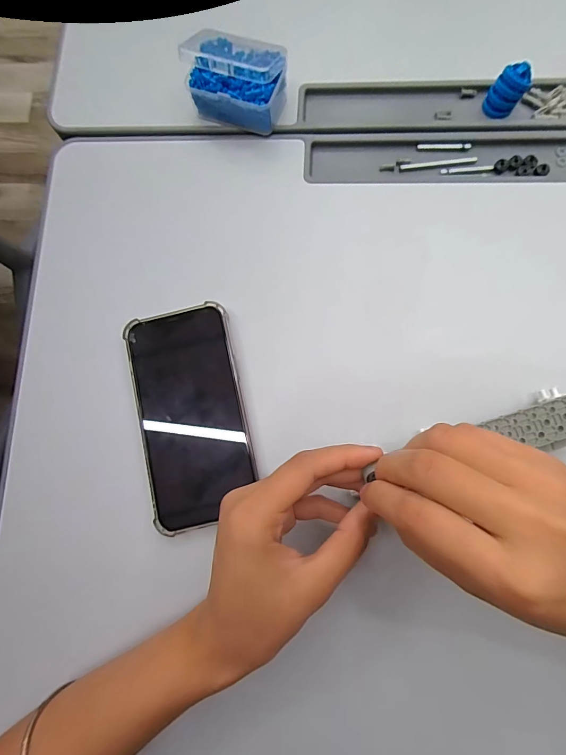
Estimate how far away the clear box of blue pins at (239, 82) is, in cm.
30.3
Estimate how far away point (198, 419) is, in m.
0.28
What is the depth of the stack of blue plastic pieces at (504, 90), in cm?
30.4
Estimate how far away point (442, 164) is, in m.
0.31
